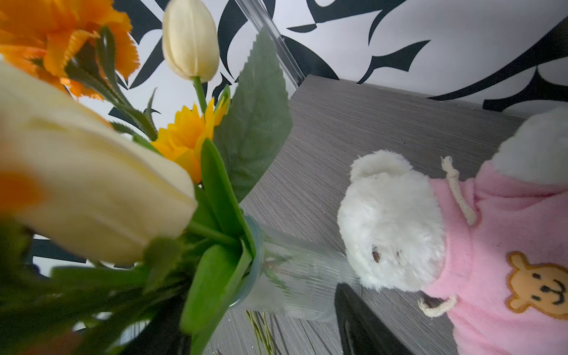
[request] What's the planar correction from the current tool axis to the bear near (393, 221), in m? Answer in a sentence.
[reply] Go 0.105 m right and 0.022 m down.
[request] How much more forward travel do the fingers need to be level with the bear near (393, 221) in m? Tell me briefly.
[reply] Estimated 0.080 m.
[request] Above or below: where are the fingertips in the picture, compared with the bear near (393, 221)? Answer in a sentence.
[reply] The fingertips appear below the bear near (393, 221) in the picture.
